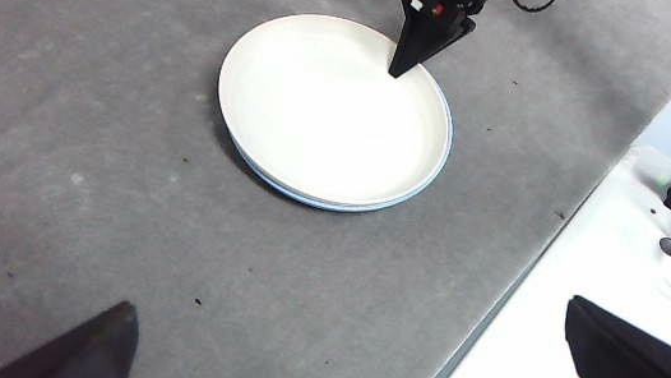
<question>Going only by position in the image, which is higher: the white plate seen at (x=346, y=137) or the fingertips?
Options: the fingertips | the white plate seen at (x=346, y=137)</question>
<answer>the white plate seen at (x=346, y=137)</answer>
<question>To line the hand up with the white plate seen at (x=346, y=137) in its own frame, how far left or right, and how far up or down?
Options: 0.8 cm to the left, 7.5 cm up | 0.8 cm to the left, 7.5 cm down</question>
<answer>0.8 cm to the left, 7.5 cm down</answer>
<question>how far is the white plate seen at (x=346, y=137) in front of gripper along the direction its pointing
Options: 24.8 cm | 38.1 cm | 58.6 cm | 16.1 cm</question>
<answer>38.1 cm</answer>
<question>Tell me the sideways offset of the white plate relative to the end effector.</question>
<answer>0.8 cm to the left</answer>
